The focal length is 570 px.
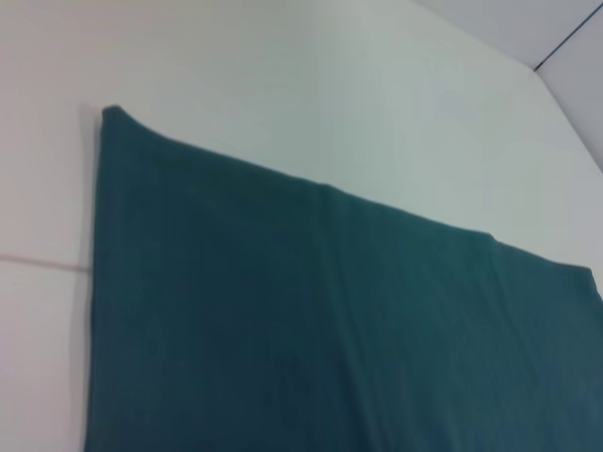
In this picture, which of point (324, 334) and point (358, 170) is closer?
point (324, 334)

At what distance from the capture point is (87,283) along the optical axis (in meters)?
0.300

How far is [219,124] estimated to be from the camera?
440mm

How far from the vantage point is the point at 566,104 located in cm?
97.1

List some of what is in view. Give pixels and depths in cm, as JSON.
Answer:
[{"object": "shirt", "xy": [330, 330], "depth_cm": 36.6}]

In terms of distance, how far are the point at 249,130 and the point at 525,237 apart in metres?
0.333

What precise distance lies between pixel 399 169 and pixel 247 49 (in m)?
0.182

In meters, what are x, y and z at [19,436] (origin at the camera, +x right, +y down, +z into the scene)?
(-0.114, 0.086, 0.240)

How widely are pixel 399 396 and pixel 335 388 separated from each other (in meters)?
0.053

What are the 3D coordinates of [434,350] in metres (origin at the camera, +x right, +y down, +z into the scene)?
(0.100, 0.087, 0.415)

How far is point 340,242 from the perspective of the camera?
428 mm

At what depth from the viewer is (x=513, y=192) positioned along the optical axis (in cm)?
66.6

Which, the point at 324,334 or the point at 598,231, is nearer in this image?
the point at 324,334

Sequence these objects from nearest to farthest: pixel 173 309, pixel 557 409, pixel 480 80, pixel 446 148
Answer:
pixel 173 309 → pixel 557 409 → pixel 446 148 → pixel 480 80

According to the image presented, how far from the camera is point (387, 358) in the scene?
1.257ft

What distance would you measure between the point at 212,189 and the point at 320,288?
0.325 feet

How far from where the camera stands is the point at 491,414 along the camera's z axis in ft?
1.332

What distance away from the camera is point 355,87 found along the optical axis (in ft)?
1.988
